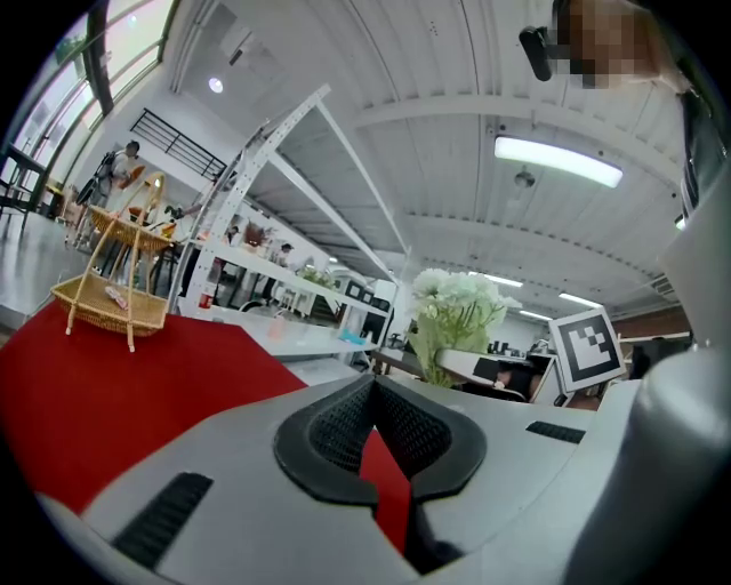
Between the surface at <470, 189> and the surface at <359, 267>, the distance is 181.9 centimetres.
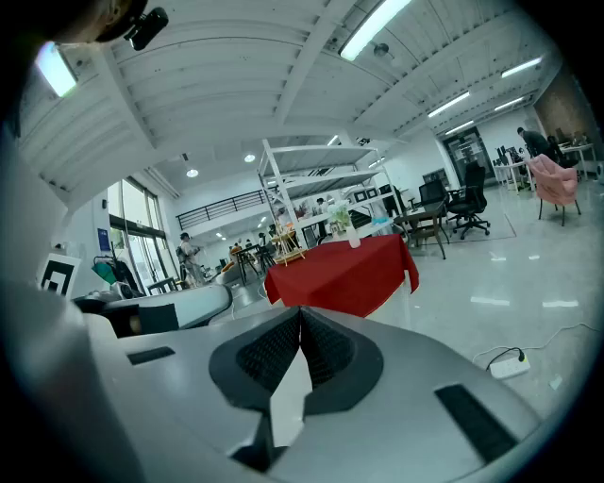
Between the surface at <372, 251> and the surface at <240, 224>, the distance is 681.4 centimetres.
